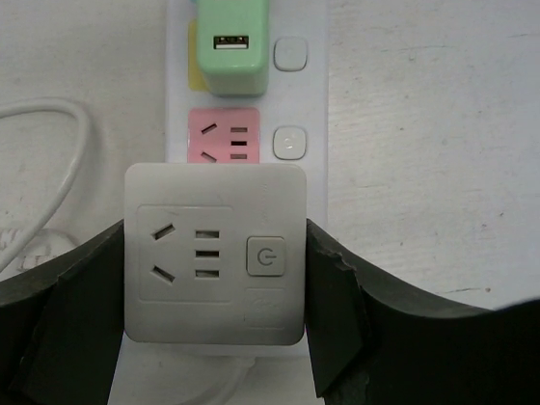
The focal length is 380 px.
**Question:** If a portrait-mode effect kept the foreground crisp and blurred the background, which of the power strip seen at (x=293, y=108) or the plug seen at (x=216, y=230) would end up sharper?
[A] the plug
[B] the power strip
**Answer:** A

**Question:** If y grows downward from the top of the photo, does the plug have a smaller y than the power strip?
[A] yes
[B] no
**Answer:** B

